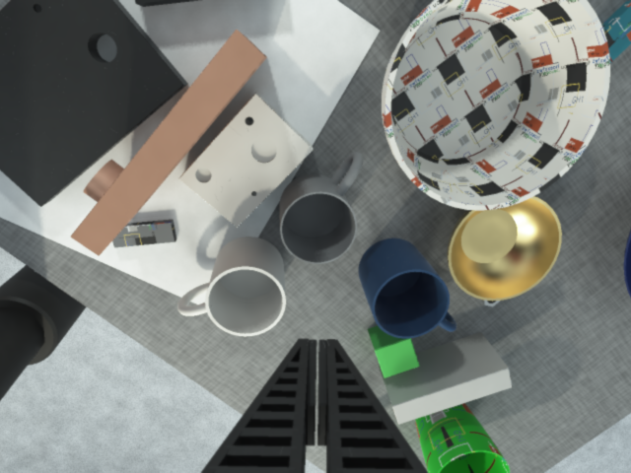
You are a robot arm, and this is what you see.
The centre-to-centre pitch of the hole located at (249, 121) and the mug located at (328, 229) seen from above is 4 inches.
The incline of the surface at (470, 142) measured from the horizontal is 0°.
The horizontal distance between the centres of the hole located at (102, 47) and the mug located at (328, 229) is 10 inches.
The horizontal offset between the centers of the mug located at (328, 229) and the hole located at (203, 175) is 5 inches.
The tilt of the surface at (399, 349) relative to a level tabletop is 0°.
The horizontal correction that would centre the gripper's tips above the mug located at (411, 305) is 7 inches.
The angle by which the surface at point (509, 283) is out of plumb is 28°.
